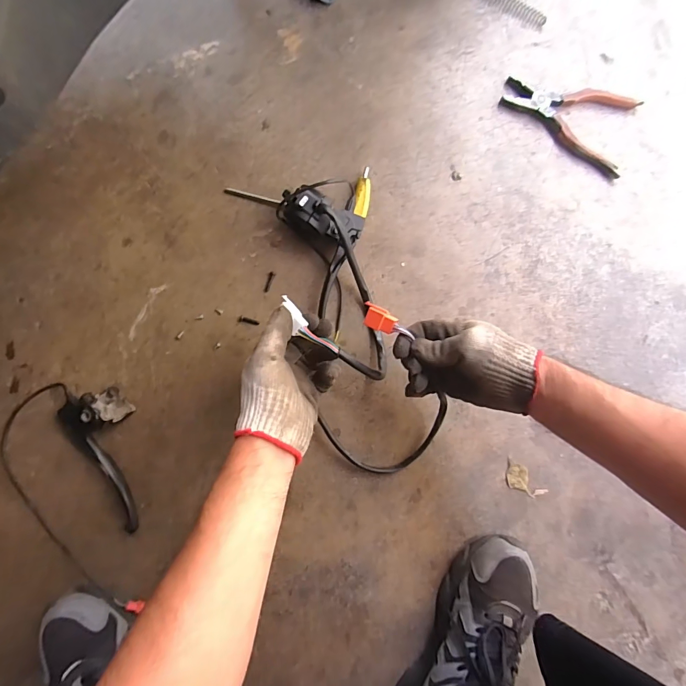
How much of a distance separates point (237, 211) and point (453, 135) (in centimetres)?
30.4

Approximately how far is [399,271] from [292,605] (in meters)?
0.45

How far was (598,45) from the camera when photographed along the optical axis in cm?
56.6

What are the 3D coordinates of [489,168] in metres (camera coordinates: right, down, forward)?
(0.197, -0.235, 0.539)

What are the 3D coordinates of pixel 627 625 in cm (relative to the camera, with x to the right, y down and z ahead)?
(39.7, 39.4, 55.8)

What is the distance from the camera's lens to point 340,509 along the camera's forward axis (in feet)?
1.69

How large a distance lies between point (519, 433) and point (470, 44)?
0.53 m

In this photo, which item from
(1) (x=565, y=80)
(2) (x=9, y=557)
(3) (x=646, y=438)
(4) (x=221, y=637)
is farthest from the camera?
(1) (x=565, y=80)

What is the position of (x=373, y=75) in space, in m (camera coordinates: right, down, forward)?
(0.040, -0.354, 0.528)

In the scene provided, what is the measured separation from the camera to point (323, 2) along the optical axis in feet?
1.71

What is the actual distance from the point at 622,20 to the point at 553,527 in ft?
2.36

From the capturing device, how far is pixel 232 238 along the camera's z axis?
1.657 ft

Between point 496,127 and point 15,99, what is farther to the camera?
point 496,127

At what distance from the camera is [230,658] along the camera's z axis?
270 mm

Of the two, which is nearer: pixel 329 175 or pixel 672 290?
pixel 329 175

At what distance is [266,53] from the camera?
516mm

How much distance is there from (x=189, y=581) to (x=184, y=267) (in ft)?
1.17

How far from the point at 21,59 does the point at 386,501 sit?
540 millimetres

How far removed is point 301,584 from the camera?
50.8cm

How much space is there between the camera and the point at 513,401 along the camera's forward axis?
37.8cm

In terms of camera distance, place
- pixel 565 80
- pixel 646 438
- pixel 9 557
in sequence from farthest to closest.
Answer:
pixel 565 80, pixel 9 557, pixel 646 438

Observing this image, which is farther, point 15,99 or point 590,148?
point 590,148

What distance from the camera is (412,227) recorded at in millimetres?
527
